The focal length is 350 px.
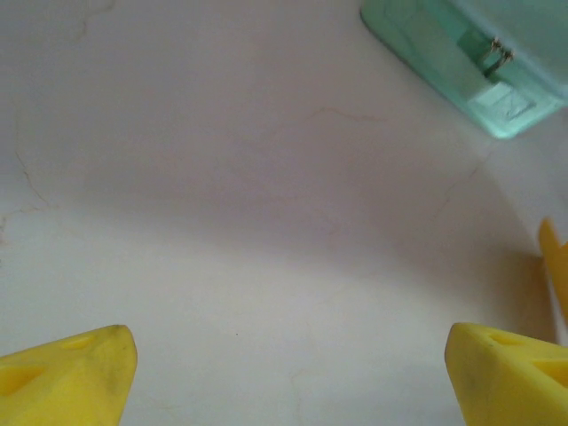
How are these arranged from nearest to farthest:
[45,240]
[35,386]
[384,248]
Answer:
[35,386]
[45,240]
[384,248]

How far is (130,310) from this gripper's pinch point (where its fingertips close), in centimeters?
17.1

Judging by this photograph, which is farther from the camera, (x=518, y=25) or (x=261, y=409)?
(x=518, y=25)

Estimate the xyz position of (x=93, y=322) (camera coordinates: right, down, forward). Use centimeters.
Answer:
(-12.0, 6.9, 21.8)

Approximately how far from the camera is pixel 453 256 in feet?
1.07

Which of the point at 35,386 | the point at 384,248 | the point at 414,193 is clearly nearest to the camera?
the point at 35,386

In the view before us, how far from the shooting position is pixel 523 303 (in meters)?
0.33

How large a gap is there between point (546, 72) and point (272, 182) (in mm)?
294

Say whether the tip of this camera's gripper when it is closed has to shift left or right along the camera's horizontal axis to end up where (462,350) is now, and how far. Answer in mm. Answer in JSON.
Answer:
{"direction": "right", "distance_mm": 43}

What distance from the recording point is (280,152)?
0.31m

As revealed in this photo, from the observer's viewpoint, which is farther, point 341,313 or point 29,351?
point 341,313

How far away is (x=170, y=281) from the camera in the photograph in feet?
0.79

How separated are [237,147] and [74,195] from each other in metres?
0.13

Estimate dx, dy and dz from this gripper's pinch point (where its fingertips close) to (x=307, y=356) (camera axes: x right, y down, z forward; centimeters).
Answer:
(1.5, 6.9, 15.8)

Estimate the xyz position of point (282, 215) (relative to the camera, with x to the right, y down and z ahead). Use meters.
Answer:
(-0.002, 0.002, 0.287)

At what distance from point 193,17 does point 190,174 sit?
0.555 ft

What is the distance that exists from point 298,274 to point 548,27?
379 mm

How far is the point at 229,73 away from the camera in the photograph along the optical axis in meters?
0.32

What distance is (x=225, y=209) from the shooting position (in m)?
0.27

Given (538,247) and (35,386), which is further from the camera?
(538,247)

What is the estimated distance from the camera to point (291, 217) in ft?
0.94

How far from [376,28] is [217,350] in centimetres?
38.6

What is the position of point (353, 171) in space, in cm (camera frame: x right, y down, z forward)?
(6.4, -3.8, 32.6)

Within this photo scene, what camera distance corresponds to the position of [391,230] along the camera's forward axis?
0.32 m

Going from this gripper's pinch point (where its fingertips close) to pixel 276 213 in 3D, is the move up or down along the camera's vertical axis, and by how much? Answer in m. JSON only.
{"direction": "up", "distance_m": 0.034}

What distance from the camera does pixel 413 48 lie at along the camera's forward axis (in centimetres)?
39.5

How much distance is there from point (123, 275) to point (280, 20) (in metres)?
0.30
